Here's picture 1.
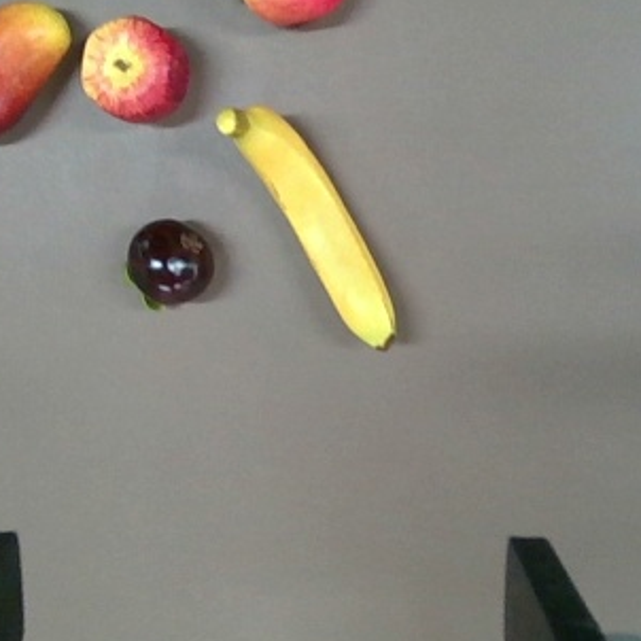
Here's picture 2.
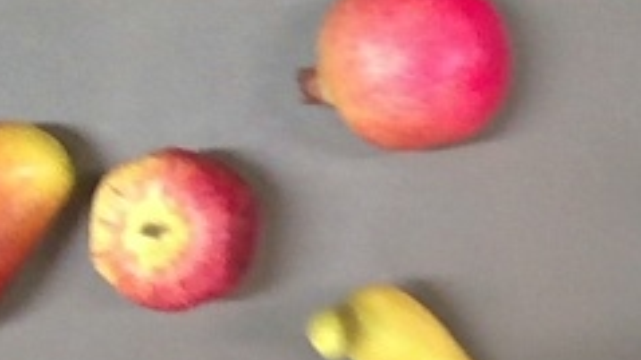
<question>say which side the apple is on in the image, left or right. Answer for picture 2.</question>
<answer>left</answer>
